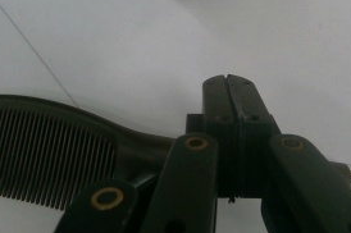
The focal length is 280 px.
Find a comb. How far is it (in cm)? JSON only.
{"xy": [26, 150], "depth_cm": 14.1}
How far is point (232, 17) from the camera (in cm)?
15.8
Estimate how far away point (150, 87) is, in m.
0.151
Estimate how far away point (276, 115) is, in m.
0.145
